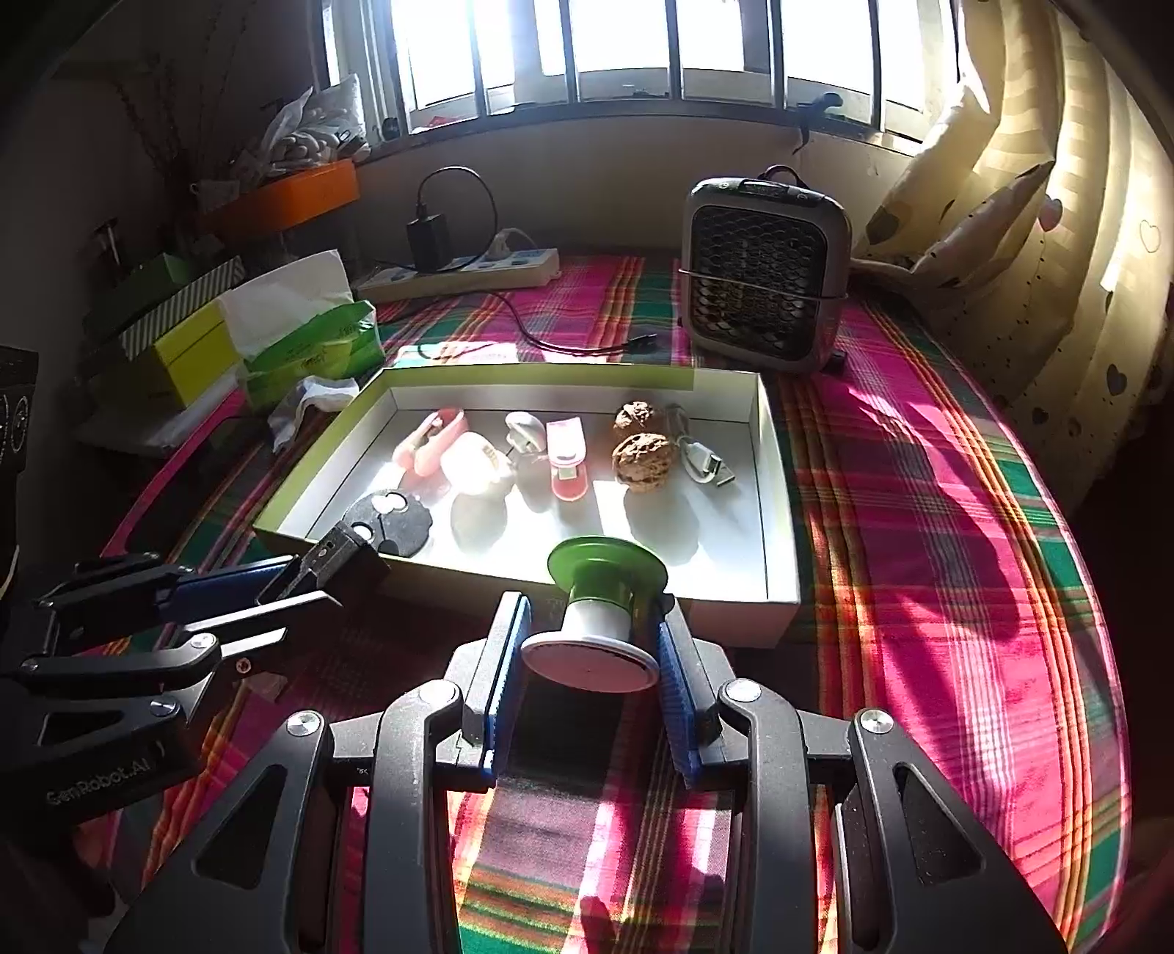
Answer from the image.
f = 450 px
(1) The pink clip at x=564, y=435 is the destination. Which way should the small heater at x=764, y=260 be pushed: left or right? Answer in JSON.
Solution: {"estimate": "left"}
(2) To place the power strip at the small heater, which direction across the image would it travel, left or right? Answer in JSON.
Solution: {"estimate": "right"}
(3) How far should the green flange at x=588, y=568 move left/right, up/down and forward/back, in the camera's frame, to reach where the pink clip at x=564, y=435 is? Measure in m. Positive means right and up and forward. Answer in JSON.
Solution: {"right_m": -0.011, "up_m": 0.047, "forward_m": 0.110}
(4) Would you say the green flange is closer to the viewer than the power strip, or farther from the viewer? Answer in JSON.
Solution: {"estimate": "closer"}
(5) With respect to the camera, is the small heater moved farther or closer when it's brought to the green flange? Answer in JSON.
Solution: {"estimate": "closer"}
